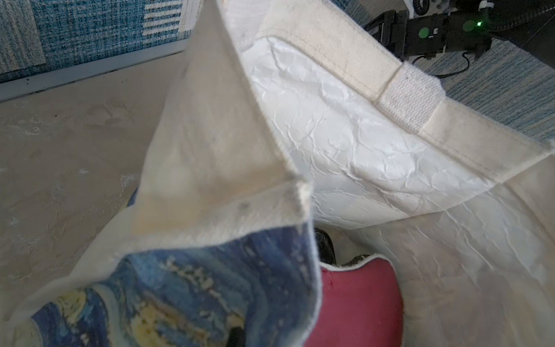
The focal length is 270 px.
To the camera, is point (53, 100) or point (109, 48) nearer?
point (53, 100)

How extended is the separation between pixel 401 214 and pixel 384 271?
0.225 ft

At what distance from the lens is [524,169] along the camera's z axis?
214 mm

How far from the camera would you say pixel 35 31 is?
0.959 feet

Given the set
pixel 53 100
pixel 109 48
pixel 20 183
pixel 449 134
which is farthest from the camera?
pixel 109 48

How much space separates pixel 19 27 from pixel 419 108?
403 mm

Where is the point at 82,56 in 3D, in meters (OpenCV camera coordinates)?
(-0.272, -0.153, 0.358)

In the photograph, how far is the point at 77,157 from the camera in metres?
0.29

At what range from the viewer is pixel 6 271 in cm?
21.7

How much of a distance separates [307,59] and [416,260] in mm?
245

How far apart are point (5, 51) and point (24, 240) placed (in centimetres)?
20.6

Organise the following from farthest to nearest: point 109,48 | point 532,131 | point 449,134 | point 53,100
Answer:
point 532,131
point 109,48
point 53,100
point 449,134

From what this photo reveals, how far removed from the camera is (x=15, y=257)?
0.737 feet

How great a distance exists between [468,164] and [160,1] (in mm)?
428

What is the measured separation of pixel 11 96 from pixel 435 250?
1.620 ft

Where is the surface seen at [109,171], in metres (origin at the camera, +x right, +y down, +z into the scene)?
(-0.197, -0.003, 0.299)

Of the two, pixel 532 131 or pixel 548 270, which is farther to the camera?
pixel 532 131

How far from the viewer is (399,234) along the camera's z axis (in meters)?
0.31

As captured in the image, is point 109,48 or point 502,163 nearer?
point 502,163

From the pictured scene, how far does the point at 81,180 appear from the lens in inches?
11.03

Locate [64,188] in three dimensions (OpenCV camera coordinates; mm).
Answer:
(-228, 15, 268)

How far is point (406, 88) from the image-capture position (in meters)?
0.19

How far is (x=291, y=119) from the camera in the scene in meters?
0.21
